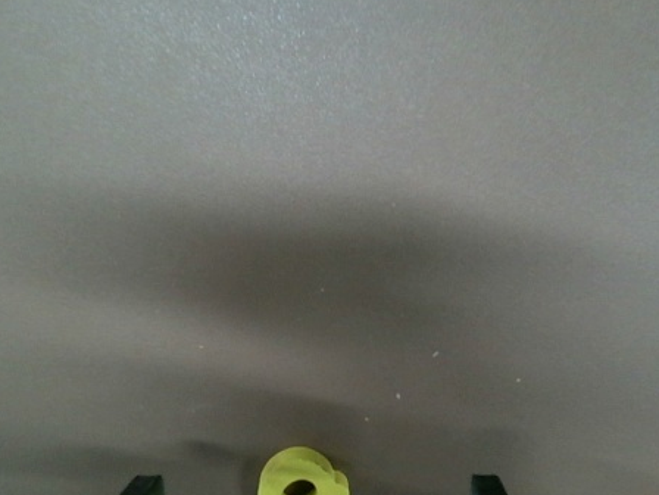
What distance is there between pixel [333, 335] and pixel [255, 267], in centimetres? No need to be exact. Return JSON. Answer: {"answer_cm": 3}
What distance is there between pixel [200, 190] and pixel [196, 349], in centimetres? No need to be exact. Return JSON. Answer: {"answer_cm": 5}
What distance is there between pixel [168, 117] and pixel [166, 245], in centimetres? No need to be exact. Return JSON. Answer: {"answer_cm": 4}
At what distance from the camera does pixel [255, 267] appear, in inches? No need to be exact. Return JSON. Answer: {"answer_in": 7}
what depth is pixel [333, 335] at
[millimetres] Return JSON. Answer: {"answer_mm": 173}
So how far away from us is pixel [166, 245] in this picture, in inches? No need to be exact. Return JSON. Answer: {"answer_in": 7}
